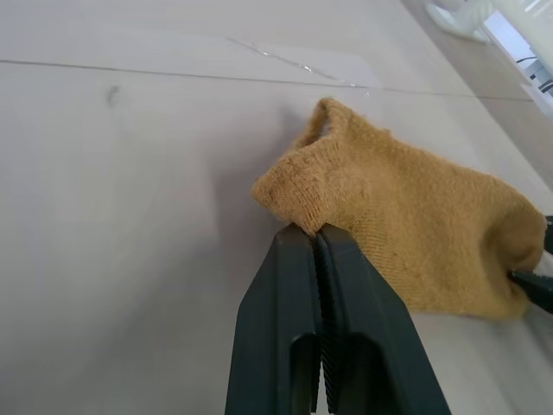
Of the spot at (493, 303) and the spot at (168, 293), the camera is closer to the spot at (168, 293).
Of the spot at (467, 30) and the spot at (304, 65), the camera is closer to the spot at (304, 65).
Of the spot at (316, 80) and the spot at (429, 39), the camera is closer to the spot at (316, 80).
The vector from the spot at (493, 303) to the spot at (511, 220) has a length of 4.4 centimetres.
The scene depth at the spot at (511, 220) is 17.0 centimetres.
